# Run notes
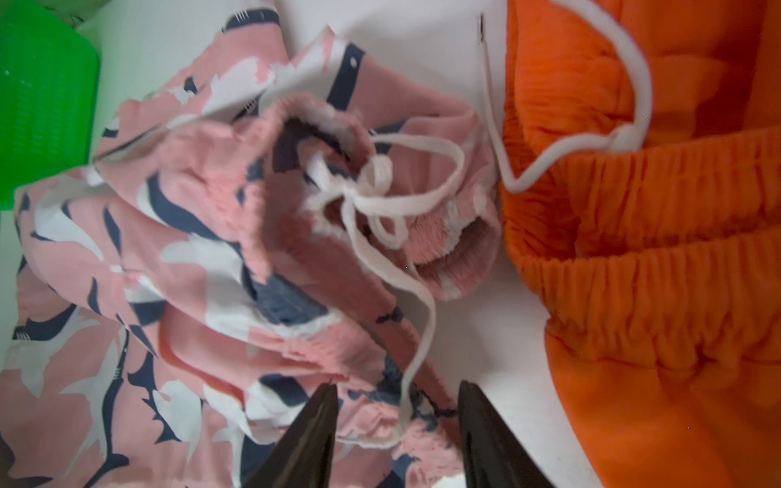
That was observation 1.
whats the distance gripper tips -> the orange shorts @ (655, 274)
98mm
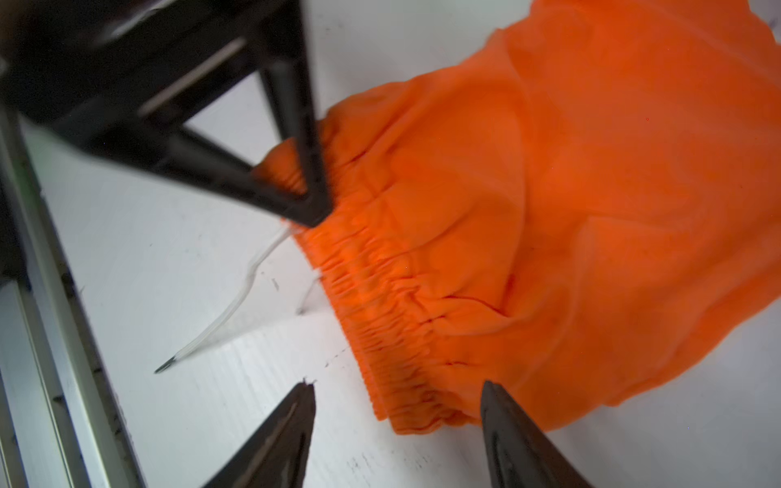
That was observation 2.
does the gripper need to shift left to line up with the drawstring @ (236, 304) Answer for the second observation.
Yes
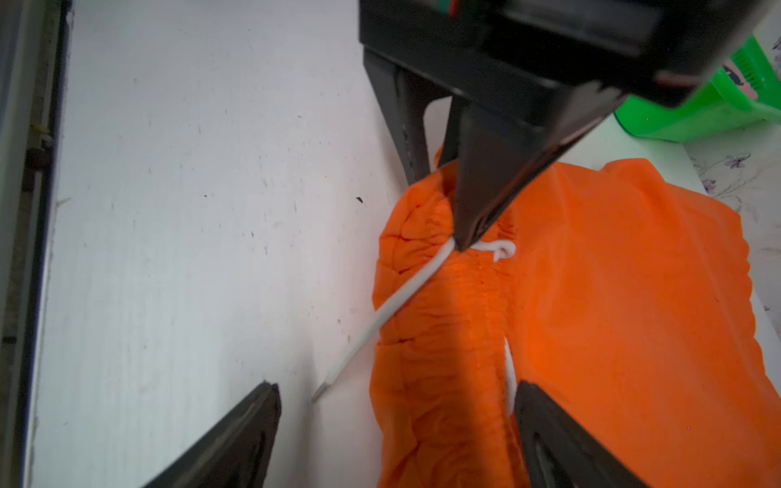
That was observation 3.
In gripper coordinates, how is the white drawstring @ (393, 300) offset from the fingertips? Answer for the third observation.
Left: 0mm, then up: 13mm, then forward: 34mm
